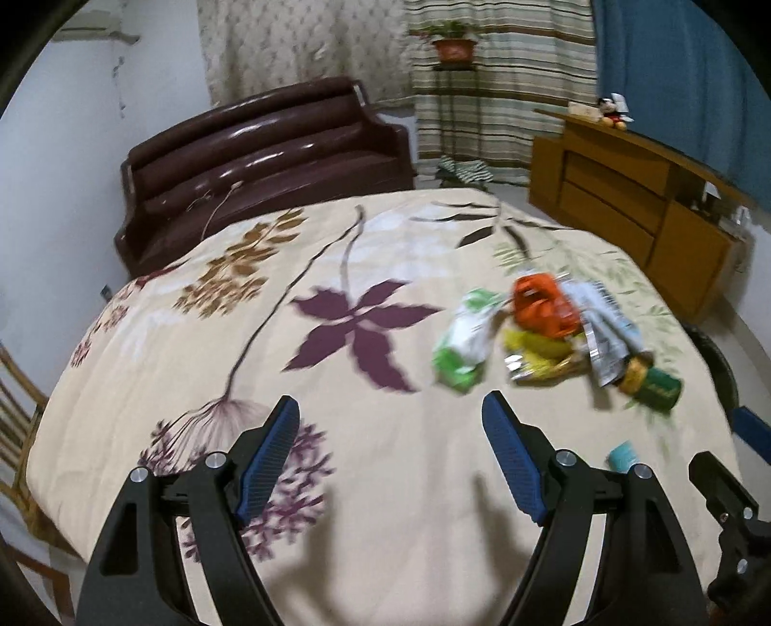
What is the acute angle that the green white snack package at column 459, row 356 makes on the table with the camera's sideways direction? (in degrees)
58
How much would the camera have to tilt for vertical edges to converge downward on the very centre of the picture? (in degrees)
48
